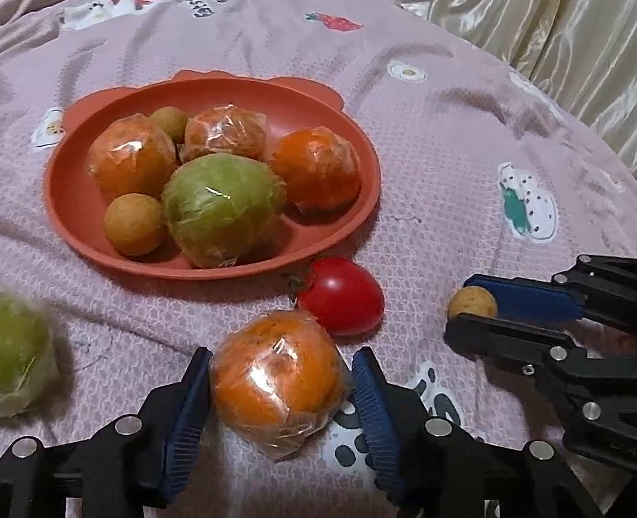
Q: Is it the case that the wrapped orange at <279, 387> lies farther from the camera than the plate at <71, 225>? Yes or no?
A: no
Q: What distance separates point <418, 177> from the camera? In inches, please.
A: approximately 7.5 in
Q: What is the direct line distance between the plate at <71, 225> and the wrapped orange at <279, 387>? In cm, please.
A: approximately 10.2 cm
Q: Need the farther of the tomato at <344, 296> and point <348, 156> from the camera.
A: point <348, 156>
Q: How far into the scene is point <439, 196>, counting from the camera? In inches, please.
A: approximately 7.2 in
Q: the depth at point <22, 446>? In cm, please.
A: approximately 5.4 cm
